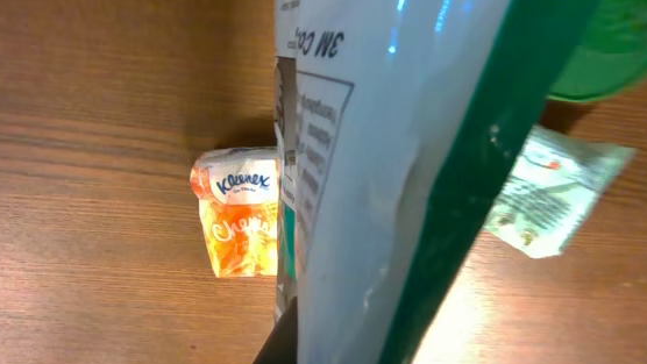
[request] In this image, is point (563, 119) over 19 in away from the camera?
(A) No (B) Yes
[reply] A
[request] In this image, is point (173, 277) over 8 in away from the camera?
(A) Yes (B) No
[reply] A
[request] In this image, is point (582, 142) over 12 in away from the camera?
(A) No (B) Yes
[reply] A
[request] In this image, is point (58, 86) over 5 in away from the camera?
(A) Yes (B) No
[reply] A
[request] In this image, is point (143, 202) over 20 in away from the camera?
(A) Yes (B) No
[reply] B
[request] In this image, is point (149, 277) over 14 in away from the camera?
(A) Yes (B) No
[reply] B
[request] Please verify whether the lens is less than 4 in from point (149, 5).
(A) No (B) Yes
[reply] A
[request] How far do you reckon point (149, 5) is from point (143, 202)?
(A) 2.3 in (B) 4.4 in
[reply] B
